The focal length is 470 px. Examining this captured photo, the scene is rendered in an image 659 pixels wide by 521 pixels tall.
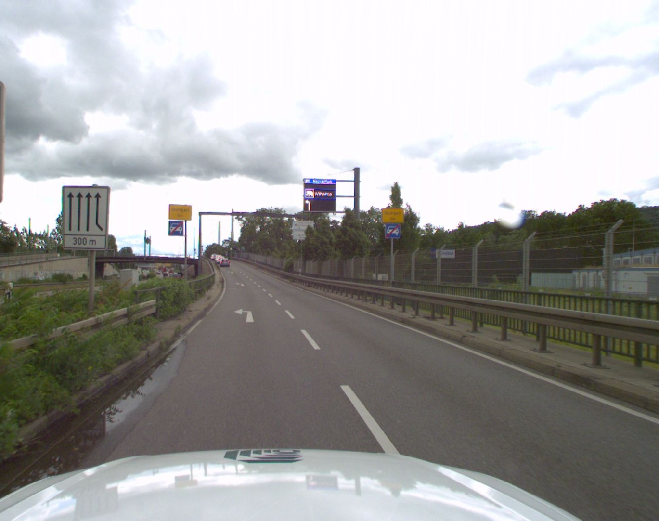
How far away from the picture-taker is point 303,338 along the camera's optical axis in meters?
10.8

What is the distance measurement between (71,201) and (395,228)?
12874 mm

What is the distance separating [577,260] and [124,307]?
30.2 ft

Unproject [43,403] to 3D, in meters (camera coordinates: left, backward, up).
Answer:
(2.88, -4.28, -1.42)

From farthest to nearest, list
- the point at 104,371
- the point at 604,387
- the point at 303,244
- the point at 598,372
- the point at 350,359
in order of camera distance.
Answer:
the point at 303,244
the point at 350,359
the point at 598,372
the point at 604,387
the point at 104,371

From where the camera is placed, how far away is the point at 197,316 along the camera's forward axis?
620 inches

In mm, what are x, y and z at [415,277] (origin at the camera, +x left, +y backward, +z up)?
(-3136, -18695, -644)

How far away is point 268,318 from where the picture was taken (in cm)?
1551

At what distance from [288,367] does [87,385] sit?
3.14m

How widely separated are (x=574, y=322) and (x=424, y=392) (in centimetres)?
324

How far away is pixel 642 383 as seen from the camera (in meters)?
6.56

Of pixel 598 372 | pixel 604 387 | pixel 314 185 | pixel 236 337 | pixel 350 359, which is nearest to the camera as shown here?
pixel 604 387

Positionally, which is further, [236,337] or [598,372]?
[236,337]

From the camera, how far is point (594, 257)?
9.24m

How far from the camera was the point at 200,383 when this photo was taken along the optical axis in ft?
20.7

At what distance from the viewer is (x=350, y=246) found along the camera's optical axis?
98.6 ft

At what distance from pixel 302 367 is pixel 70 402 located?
12.5ft

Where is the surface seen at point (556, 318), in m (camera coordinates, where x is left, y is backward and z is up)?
(-3.73, -8.56, -0.98)

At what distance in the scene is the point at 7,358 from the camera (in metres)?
3.86

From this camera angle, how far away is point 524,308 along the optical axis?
941cm

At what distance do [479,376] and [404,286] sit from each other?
1149 centimetres

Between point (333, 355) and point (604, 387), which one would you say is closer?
point (604, 387)

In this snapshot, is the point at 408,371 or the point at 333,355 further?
the point at 333,355
